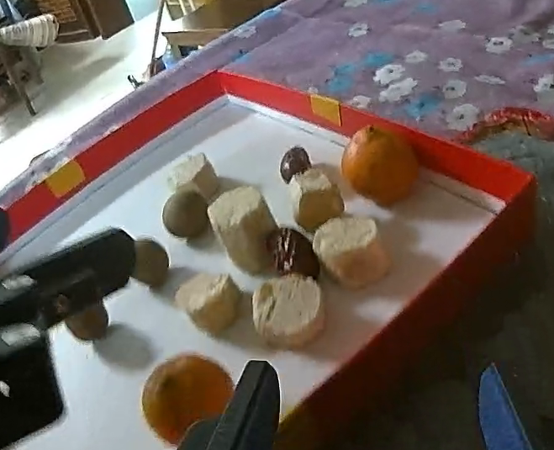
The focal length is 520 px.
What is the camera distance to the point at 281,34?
0.449 meters

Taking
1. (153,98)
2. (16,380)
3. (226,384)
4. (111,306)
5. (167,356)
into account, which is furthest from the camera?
(153,98)

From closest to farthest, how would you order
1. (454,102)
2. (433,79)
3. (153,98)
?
(454,102) < (433,79) < (153,98)

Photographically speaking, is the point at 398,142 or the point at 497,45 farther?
the point at 497,45

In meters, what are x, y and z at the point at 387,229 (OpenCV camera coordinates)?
(0.048, 0.002, 0.222)

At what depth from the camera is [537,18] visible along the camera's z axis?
13.71 inches

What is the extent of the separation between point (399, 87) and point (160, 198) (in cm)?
16.6

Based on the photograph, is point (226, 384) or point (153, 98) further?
point (153, 98)

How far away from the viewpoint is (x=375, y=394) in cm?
16.4

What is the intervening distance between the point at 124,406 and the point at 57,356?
0.183ft

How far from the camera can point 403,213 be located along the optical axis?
0.741 ft

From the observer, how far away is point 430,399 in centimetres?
16.1

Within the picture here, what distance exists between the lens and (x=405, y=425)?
0.514ft

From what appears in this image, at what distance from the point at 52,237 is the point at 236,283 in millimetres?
158

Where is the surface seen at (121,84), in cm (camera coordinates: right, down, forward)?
(-84.6, -73.9, 261.7)

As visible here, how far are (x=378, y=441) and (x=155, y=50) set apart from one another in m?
2.340

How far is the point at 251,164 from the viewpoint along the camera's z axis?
0.975 ft

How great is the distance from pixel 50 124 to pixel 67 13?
1517mm

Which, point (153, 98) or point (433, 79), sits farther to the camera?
point (153, 98)

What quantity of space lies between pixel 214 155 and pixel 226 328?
142 mm

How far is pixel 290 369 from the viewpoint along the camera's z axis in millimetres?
185

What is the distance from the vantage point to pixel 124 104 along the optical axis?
0.419 meters

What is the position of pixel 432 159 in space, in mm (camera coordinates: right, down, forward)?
(70, -30, 227)
